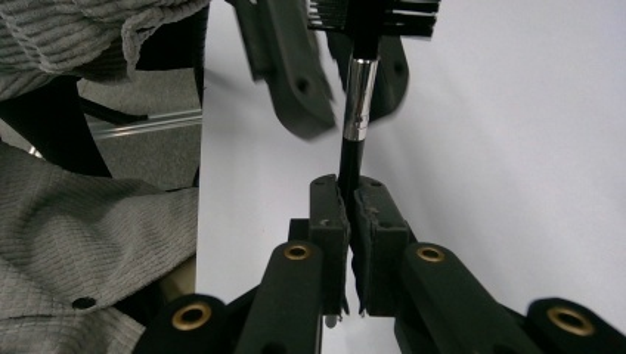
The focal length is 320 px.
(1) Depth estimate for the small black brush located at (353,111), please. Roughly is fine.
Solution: 8 cm
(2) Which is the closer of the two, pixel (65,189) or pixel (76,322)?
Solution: pixel (76,322)
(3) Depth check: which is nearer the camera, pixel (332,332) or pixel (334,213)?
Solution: pixel (334,213)
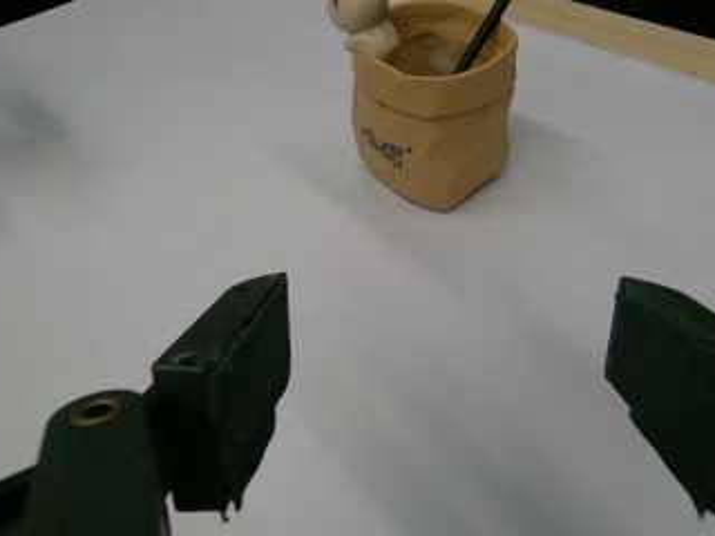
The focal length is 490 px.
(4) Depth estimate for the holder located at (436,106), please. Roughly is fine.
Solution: 20 cm
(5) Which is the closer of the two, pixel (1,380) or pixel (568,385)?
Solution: pixel (568,385)
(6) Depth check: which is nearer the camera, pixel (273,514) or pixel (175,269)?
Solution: pixel (273,514)
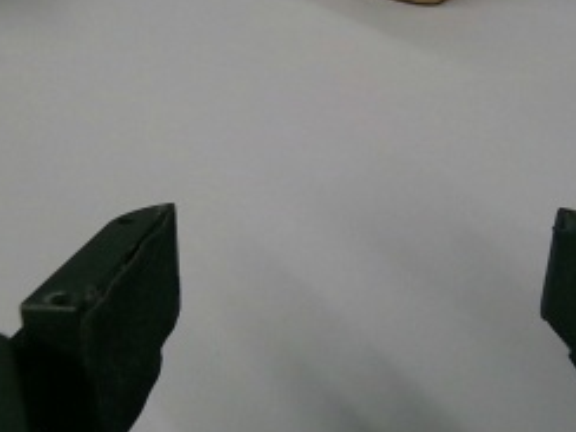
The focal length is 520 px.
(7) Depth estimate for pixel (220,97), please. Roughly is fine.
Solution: 24 cm
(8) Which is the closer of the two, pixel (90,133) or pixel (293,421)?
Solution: pixel (293,421)
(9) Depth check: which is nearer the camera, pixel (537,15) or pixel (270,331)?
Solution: pixel (270,331)
